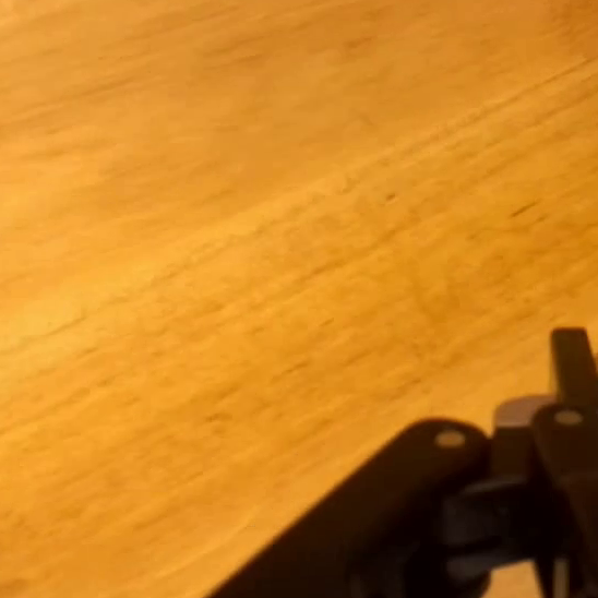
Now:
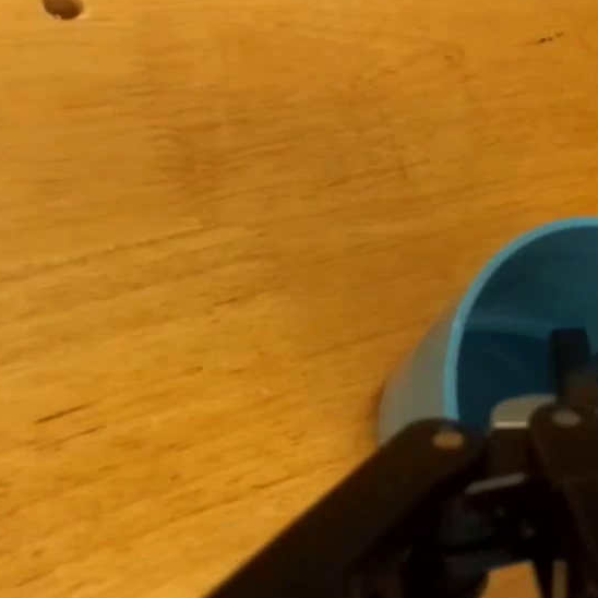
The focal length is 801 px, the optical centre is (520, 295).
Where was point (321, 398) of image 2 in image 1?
out of view
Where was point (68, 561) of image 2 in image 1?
[548, 302]
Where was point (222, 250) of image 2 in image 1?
out of view
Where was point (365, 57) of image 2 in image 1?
out of view
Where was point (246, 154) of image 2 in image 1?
out of view
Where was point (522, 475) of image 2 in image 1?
on the gripper
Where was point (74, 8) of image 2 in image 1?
out of view
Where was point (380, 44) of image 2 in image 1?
out of view
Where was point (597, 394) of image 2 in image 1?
on the gripper
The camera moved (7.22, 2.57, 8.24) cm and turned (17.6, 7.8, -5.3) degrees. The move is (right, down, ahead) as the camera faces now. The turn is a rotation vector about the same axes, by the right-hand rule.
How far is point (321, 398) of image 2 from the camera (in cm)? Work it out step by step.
Same point in image 1: out of view, so can't triangulate
Estimated depth ≈ 21.8 cm
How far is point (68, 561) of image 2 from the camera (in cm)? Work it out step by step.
Same point in image 1: (548, 302)
Lens distortion: small
With the camera's turn undone = (548, 302) rotated by (-17.6, -7.8, 5.3) degrees = (424, 555)
Disparity in x = 424 - 68 = 356 px
Pixels from centre = 424 - 520 = -96 px
Depth = (focal length × move right - pixels from centre × move ahead) / disparity = (801 × 7.22 - (-96) × 8.24) / 356 = (5783.22 - (-791.04)) / 356 = 6574.26 / 356 = 18.5 cm
